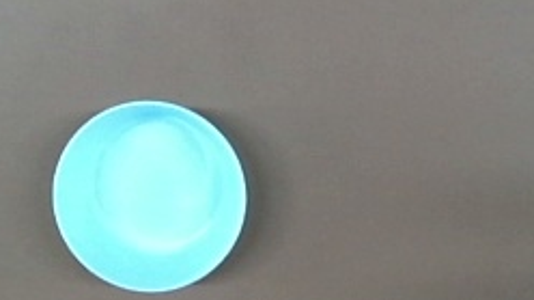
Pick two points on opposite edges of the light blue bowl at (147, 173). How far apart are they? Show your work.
Physical size ≈ 11.9 cm
Edge pixels: (107, 111), (192, 281)
Apparent size = √((192 − 107)² + (281 − 111)²) = 190 px
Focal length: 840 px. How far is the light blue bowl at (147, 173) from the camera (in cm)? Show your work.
Depth = focal length × physical size ÷ apparent size = 840 × 11.9 ÷ 190 = 52.6 cm
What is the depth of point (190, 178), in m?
0.551
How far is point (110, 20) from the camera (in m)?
0.544
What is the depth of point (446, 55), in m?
0.539
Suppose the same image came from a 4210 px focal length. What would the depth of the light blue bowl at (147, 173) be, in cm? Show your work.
Depth = focal length × physical size ÷ apparent size = 4210 × 11.9 ÷ 190 = 263.7 cm
